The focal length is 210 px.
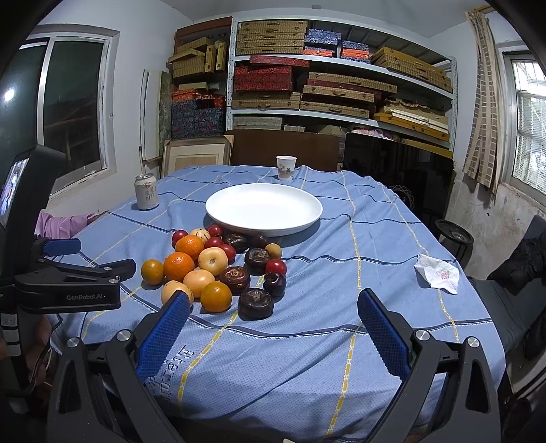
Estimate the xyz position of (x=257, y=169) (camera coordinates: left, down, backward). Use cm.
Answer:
(7.1, -26.6, -86.7)

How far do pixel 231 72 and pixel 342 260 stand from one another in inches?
66.58

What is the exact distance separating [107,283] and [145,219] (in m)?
0.404

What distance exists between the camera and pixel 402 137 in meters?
1.367

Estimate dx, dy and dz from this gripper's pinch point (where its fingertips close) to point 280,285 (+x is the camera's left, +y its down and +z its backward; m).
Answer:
(-0.006, 0.030, -0.131)

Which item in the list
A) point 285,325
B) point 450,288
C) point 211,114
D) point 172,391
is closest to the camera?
point 172,391

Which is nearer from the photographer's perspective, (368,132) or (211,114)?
(368,132)

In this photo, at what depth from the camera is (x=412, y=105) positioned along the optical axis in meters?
1.252

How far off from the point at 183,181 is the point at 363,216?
611mm

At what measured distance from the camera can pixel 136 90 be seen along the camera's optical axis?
1.095 metres

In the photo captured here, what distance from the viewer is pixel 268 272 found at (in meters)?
0.290

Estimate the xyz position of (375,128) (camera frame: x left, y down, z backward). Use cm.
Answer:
(-80.0, -82.2, -138.0)

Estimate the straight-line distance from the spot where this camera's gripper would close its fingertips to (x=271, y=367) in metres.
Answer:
0.097

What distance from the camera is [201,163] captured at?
157.8 cm

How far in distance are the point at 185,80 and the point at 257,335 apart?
2.144 m

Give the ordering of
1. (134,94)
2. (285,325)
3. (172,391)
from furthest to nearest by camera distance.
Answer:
(134,94) → (285,325) → (172,391)

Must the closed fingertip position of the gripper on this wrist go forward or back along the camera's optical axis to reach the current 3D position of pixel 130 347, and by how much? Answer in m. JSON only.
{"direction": "back", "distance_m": 0.070}

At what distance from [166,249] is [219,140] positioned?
1427 millimetres

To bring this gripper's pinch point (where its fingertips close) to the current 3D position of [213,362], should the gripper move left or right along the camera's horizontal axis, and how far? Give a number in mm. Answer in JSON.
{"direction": "left", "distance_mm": 59}

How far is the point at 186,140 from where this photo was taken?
157.9cm

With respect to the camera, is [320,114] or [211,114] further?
[211,114]

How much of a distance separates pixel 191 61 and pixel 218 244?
1909 millimetres

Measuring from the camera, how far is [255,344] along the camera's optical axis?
19.7cm

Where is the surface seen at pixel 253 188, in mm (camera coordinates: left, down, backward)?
(56, -118, -560)

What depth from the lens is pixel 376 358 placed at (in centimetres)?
17.2

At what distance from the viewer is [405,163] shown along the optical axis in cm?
130.3

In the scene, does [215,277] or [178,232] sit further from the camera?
[178,232]
